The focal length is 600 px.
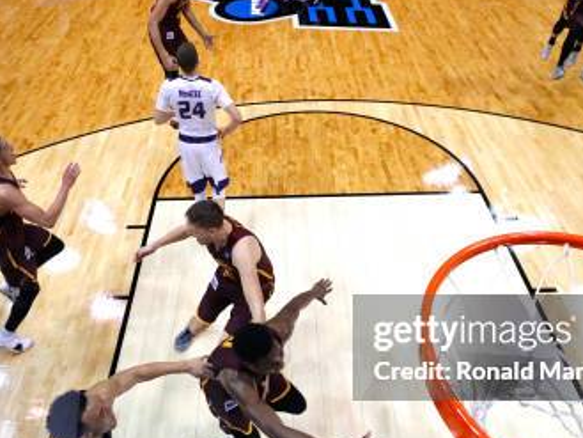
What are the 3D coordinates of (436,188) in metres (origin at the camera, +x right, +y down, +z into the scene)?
(1.44, -0.30, 6.08)

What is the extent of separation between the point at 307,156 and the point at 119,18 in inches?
205

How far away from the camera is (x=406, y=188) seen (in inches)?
239

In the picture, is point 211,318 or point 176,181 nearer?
point 211,318

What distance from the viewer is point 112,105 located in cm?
746

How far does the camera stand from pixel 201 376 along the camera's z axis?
10.1ft

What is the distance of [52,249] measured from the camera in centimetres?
435

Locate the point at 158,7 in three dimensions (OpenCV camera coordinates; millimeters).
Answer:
(-1291, -2038, 5776)

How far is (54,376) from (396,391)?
245 cm

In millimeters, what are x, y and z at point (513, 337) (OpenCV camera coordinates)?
(1630, 881, 4542)

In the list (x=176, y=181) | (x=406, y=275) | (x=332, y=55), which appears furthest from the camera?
(x=332, y=55)

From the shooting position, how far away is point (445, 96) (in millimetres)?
7677

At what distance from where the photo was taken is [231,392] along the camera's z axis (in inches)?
115

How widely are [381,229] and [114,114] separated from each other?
373 centimetres

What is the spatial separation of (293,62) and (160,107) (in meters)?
4.18

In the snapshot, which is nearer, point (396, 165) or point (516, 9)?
point (396, 165)

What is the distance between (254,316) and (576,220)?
3664mm

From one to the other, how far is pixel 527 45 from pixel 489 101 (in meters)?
1.96

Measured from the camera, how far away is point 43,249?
14.1 ft

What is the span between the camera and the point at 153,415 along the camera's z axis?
4.02 m

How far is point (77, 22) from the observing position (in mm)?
9745

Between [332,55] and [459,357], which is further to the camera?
[332,55]

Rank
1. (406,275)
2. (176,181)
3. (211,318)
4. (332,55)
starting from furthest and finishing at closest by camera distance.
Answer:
(332,55), (176,181), (406,275), (211,318)
